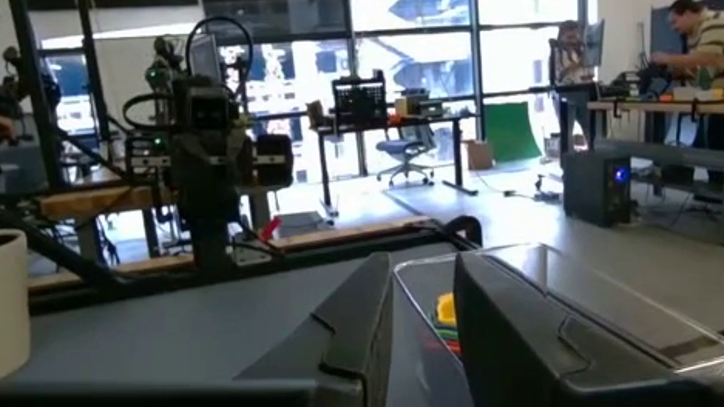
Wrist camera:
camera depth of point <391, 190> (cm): 505.9
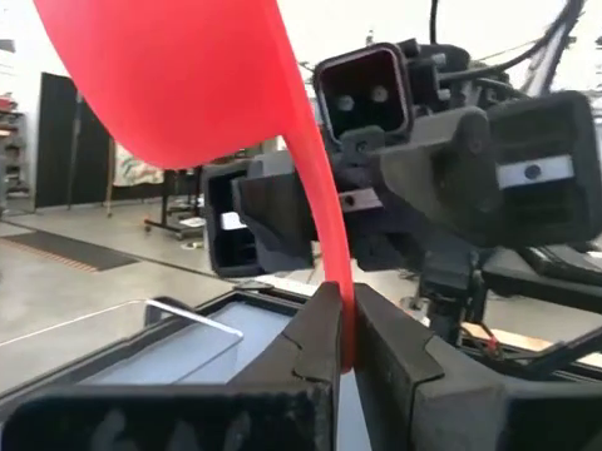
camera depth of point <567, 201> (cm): 17.0
